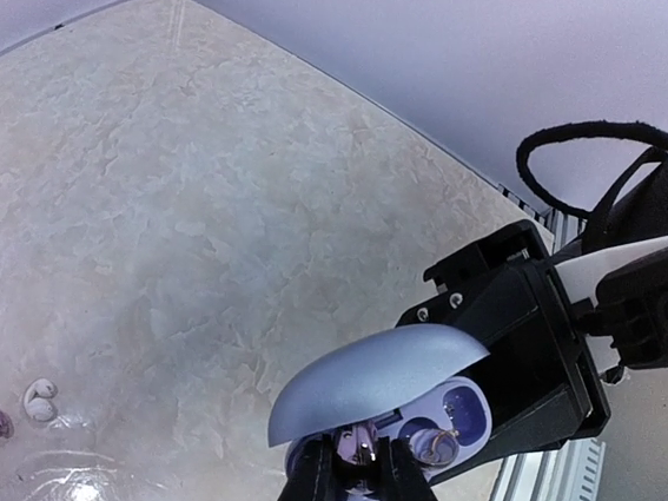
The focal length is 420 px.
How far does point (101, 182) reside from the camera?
327 mm

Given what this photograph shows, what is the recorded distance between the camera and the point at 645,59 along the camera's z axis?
372mm

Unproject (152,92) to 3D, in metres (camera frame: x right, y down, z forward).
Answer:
(-0.201, -0.173, 0.407)

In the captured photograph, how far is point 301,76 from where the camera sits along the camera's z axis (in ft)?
1.681

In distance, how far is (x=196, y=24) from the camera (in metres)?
0.511

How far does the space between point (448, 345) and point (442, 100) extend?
1.755 ft

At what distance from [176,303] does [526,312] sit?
0.245m

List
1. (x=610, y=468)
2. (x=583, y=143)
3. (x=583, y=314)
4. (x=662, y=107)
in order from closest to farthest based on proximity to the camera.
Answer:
(x=583, y=314) → (x=610, y=468) → (x=662, y=107) → (x=583, y=143)

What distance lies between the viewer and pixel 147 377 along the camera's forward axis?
10.16 inches

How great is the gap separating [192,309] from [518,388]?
9.25 inches

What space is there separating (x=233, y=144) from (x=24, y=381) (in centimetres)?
29.0

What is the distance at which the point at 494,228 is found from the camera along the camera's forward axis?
0.471m

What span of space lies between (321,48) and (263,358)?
0.495 meters

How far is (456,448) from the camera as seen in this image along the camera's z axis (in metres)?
0.105

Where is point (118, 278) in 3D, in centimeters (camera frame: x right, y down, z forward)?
(-16.4, 2.1, 28.8)

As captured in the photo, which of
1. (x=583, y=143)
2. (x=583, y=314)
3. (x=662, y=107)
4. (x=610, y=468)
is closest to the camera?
(x=583, y=314)

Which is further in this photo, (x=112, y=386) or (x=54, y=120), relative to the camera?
(x=54, y=120)

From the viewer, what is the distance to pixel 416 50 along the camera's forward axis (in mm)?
529

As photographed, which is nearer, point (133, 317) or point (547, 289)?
point (547, 289)

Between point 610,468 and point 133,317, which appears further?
point 610,468

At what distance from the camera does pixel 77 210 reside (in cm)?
30.4

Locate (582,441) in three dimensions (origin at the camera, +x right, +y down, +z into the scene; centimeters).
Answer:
(25.0, 19.4, 33.8)

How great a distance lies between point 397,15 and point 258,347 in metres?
0.468
